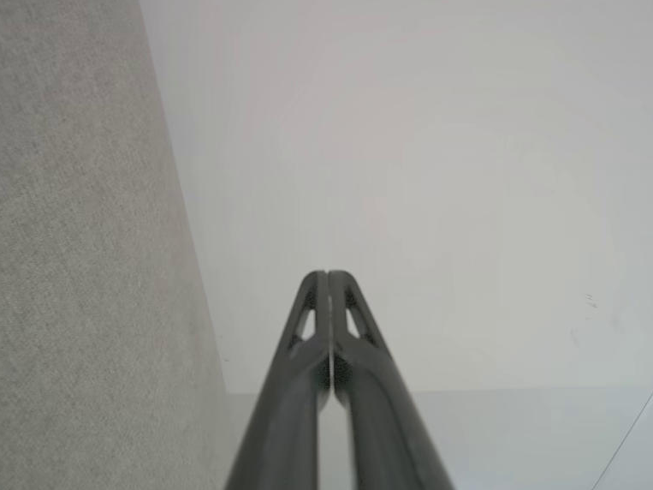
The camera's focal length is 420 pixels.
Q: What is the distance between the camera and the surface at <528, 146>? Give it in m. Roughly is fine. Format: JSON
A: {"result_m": 0.55}
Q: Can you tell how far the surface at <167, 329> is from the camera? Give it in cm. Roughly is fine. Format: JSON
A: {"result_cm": 36}
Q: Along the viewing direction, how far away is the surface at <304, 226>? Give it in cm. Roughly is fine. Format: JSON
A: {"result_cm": 66}
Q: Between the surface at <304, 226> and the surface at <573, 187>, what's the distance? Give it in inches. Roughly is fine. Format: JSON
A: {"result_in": 15}
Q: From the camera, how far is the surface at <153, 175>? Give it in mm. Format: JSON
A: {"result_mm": 346}
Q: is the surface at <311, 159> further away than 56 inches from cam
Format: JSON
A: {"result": false}
